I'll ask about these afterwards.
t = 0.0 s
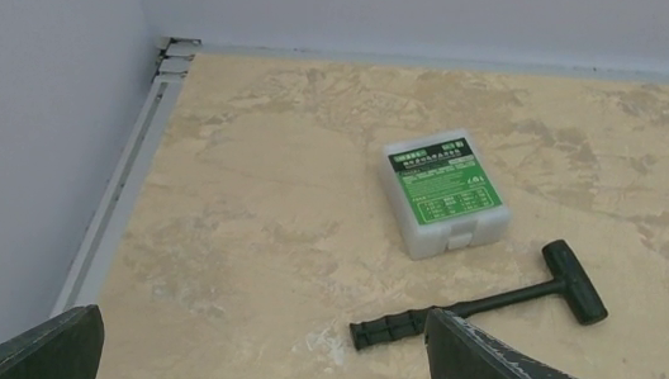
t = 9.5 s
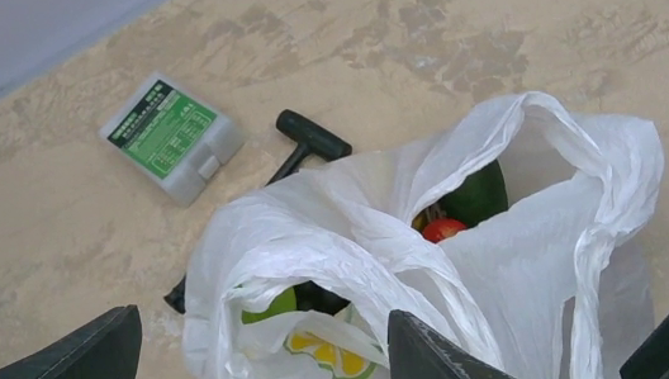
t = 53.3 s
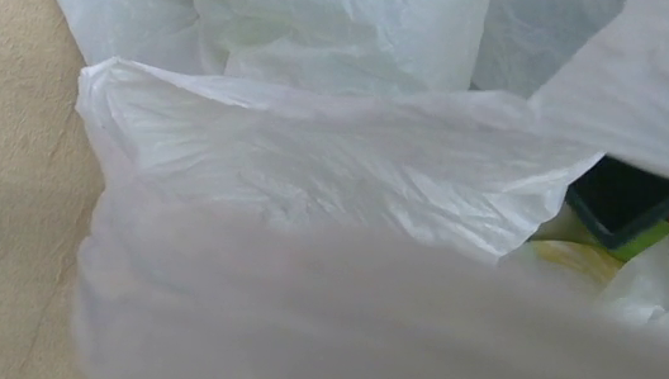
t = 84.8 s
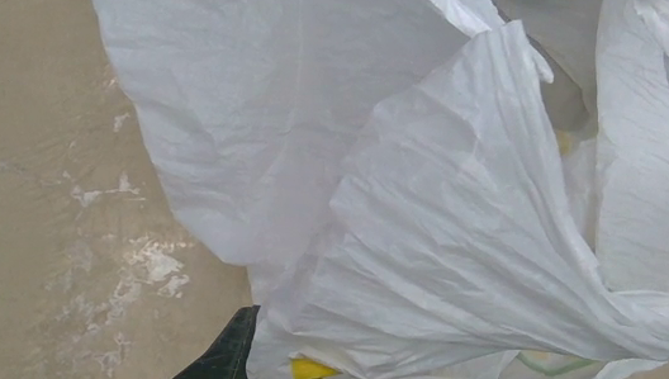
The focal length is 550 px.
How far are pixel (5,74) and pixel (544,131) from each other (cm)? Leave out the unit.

33.2

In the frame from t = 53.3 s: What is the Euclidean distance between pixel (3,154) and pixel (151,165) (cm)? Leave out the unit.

4.7

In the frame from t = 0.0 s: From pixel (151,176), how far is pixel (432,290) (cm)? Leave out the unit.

30.4

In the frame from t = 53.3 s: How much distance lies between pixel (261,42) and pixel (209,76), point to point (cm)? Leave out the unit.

1.9

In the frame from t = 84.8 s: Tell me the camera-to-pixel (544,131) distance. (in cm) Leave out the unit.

8.8

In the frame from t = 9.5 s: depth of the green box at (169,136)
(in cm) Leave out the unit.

47.9

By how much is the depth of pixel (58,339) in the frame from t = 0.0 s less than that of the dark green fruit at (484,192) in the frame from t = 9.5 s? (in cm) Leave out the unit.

28.5

